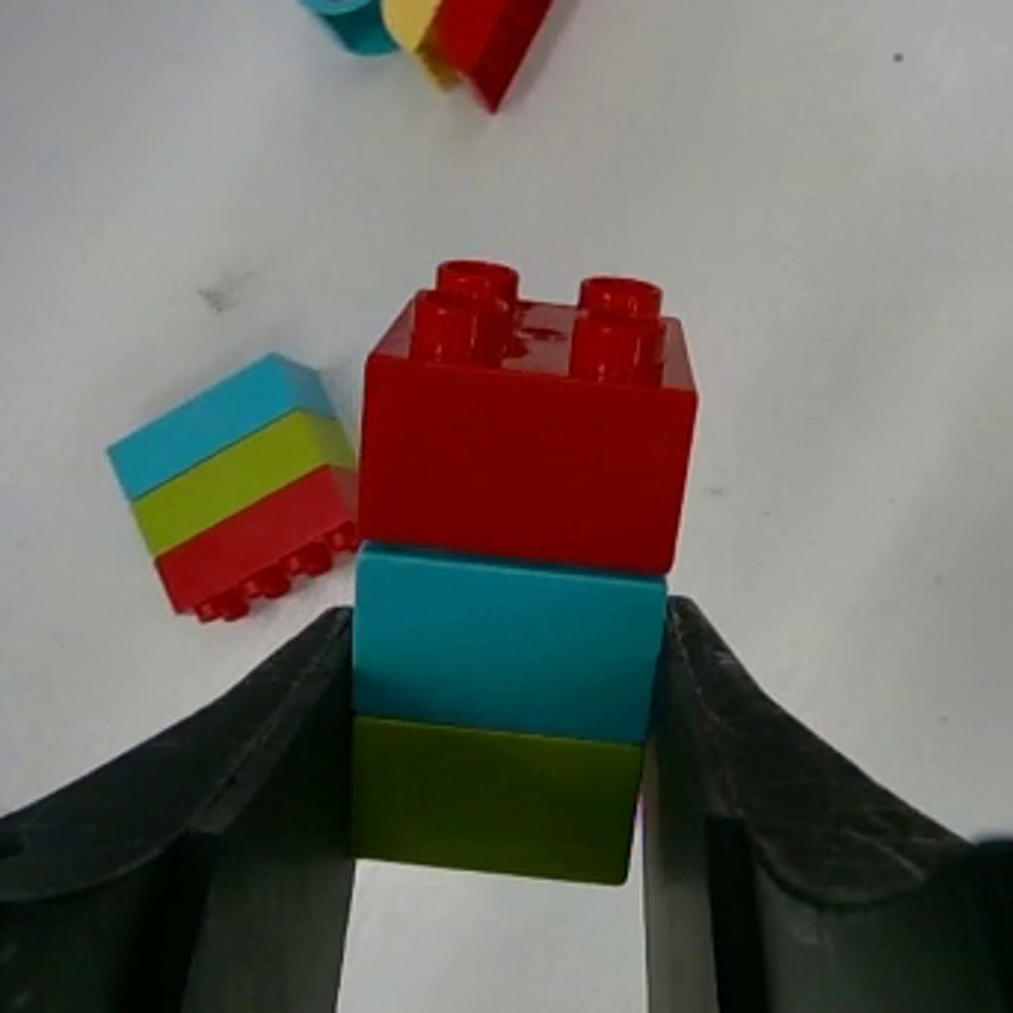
[request] Suppose the gripper picks items starting from the bottom of the frame and working up. Which of the green brick at x=457, y=798 or the red lego at x=528, y=428 does it pick second?
[reply] the red lego
[request] If pixels are streamed from the bottom row upward, does the red lego at x=528, y=428 arrive after the green brick at x=457, y=798?
[reply] yes
